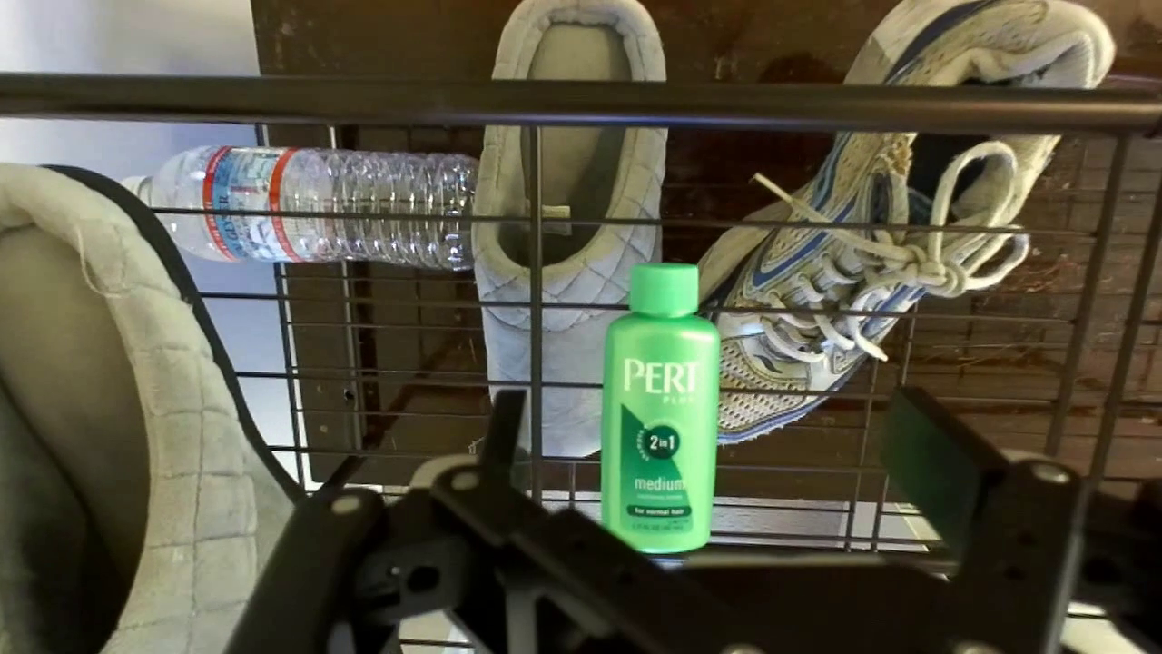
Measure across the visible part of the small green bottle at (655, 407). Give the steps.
Actual size ~ 3.8 cm
Opposite edges: (603, 406), (717, 410)
Size in pixels = sqrt((717 - 603)**2 + (410 - 406)**2) = 114 px
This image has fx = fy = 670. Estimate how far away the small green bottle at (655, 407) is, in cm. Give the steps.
Depth = focal length * actual size / size in pixels = 670 * 3.8 / 114 = 22.3 cm
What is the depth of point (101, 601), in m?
0.232
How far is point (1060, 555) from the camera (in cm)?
8.8
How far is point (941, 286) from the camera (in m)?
0.278
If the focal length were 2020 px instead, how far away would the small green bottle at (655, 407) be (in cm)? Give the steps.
Depth = focal length * actual size / size in pixels = 2020 * 3.8 / 114 = 67.3 cm
